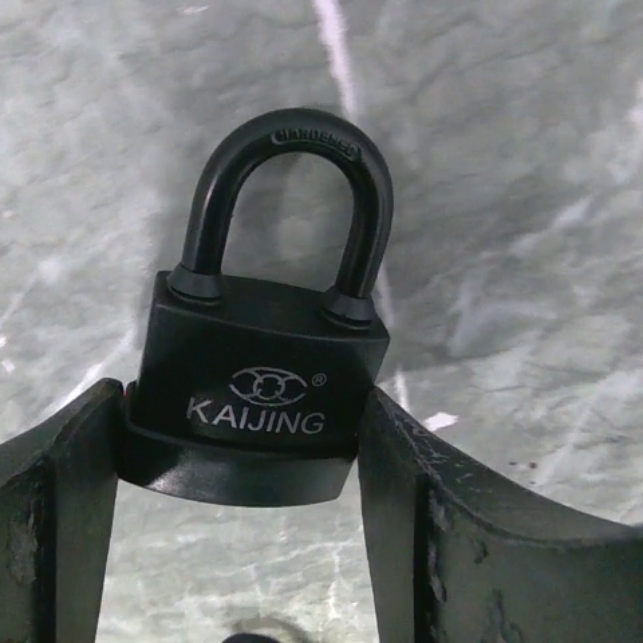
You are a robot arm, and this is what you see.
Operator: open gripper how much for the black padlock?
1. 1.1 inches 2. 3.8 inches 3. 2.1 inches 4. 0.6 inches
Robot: 3
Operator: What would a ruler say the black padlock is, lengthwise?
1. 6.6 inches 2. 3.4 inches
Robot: 2
